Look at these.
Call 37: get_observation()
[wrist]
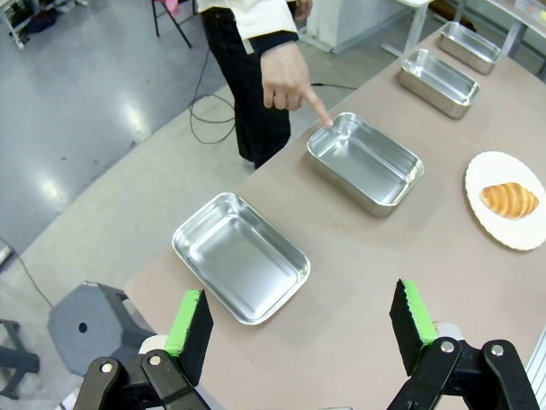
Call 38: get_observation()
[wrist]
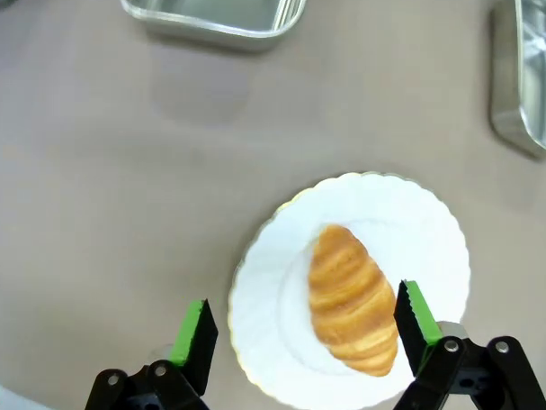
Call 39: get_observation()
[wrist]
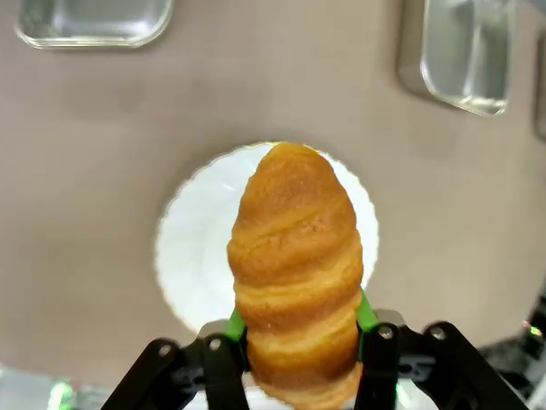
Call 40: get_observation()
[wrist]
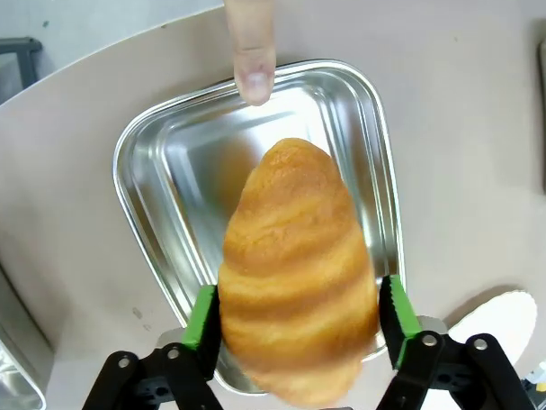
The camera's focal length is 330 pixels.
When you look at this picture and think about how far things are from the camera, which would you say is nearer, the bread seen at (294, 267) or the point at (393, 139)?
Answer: bread seen at (294, 267)
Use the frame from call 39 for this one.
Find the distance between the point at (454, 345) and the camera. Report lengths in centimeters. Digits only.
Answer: 9
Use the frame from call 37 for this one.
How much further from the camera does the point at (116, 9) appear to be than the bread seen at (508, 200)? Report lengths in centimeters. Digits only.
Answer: 222
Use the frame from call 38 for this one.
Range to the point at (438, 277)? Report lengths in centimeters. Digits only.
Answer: 27
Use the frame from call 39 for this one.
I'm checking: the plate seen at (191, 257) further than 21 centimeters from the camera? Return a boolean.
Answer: True
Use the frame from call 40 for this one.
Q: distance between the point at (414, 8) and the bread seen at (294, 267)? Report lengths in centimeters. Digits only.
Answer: 19
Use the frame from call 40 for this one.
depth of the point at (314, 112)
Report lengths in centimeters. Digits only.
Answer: 19
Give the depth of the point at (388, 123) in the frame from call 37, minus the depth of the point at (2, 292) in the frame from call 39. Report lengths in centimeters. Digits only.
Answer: 36
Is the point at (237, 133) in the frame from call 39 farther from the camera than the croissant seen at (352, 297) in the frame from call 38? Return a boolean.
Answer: True
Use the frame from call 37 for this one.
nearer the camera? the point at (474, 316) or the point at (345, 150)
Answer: point at (474, 316)
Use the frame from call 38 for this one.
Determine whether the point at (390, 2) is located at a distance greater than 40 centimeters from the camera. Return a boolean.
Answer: False
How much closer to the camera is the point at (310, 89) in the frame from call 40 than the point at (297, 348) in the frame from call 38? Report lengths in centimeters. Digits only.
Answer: 8
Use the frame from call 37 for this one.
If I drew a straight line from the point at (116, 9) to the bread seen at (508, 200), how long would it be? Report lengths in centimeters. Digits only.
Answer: 366
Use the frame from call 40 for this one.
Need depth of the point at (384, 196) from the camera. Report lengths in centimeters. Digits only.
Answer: 16
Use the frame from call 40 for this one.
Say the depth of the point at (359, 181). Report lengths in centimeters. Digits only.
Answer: 19
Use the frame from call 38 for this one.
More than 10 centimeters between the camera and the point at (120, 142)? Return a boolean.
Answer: True
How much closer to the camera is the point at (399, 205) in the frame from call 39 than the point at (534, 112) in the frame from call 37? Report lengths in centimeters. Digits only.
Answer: 32
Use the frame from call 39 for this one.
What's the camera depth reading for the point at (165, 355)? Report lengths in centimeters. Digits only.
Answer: 10
